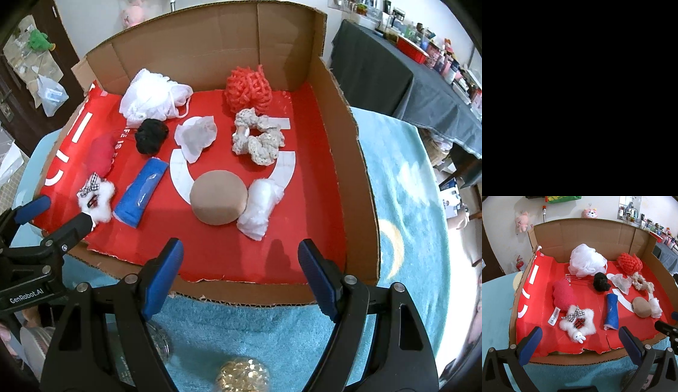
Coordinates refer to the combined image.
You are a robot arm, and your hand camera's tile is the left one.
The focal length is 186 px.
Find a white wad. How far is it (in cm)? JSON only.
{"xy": [259, 208], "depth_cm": 14.6}
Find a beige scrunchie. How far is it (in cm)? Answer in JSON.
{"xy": [259, 139], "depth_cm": 17.2}
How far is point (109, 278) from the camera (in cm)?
14.9
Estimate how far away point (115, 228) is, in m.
0.17
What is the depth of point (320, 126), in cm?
17.9
